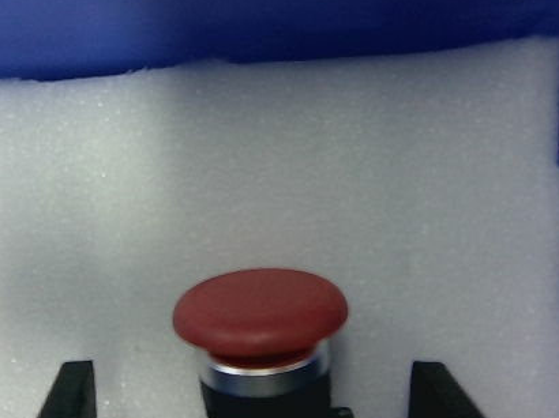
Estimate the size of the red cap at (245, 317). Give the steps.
True size: about 3.7 cm
Edges: (173, 317), (346, 317)
Size in pixels = 346 - 173 = 173 px
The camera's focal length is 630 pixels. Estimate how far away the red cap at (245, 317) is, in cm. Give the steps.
Depth = focal length * true size / size in pixels = 630 * 3.7 / 173 = 13.5 cm
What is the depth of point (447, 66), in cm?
15.5
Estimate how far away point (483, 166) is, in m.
0.156
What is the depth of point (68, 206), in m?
0.158
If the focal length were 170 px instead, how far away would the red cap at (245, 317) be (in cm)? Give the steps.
Depth = focal length * true size / size in pixels = 170 * 3.7 / 173 = 3.6 cm
